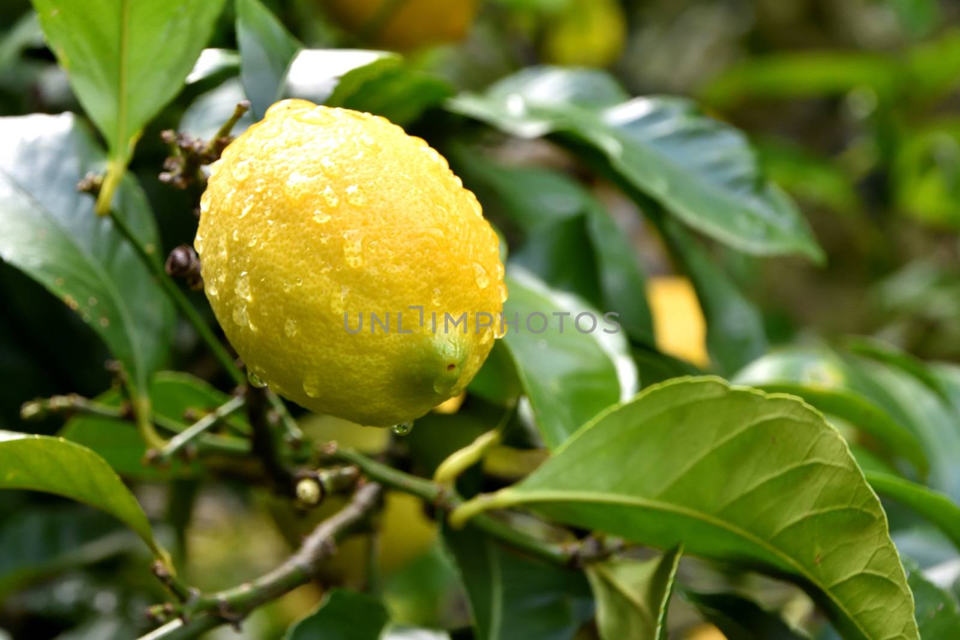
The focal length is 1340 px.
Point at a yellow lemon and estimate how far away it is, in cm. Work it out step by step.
Location: (350, 264)
Opposite edges: (246, 131), (450, 396)
Apparent span = √((450 - 246)² + (396 - 131)²) = 334 px
Actual span ≈ 7.3 cm
Distance from the camera = focal length × actual span / apparent span = 1340 × 7.3 / 334 = 29.3 cm
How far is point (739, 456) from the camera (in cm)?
33.2
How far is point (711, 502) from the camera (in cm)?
33.8
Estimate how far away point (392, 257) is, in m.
0.287
